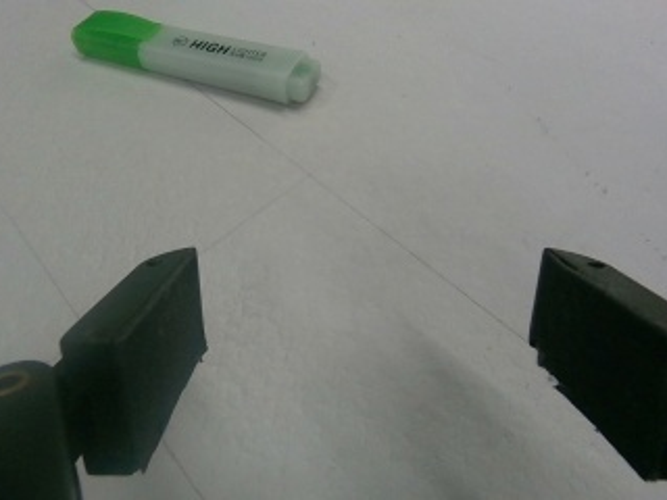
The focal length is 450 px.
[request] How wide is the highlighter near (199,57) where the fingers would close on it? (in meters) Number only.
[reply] 0.023
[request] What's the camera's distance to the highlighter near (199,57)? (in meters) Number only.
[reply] 0.196
